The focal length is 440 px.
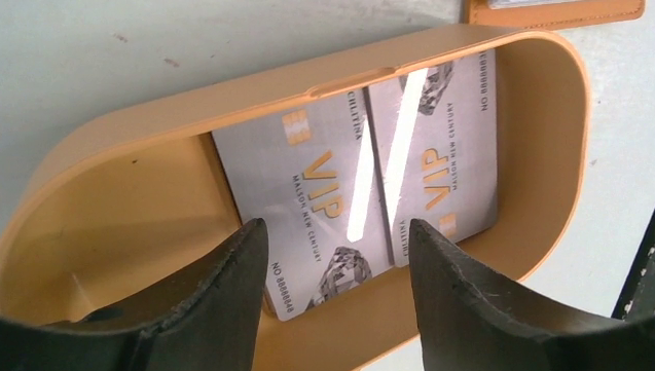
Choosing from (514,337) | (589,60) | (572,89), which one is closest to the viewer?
(514,337)

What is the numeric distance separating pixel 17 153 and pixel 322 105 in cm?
8.8

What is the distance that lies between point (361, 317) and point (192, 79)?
10.3 cm

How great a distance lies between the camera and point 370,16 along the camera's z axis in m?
0.154

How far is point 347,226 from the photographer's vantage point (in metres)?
0.164

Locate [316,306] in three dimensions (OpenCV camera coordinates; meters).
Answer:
(-0.004, 0.047, 0.173)

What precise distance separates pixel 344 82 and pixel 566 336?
0.085 m

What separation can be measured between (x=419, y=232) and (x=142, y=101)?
0.091 metres

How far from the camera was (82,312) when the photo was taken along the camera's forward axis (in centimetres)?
13.9

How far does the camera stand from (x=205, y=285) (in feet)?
0.291

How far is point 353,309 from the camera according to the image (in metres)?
0.169

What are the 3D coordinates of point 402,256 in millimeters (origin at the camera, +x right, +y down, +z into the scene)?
(31, 29, 180)

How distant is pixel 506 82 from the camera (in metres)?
0.167

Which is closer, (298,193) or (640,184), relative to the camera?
(298,193)

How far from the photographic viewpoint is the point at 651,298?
0.339 m

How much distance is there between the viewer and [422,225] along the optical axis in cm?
13.2

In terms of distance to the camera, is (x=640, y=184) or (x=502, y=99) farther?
(x=640, y=184)

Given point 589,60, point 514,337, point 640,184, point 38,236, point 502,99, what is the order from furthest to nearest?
point 640,184
point 589,60
point 502,99
point 38,236
point 514,337

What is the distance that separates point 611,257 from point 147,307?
1.024ft

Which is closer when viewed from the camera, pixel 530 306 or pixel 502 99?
pixel 530 306

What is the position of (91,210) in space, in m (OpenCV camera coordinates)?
(-0.069, 0.007, 0.130)

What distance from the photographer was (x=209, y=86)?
13.4 cm

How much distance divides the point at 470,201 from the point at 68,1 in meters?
0.156
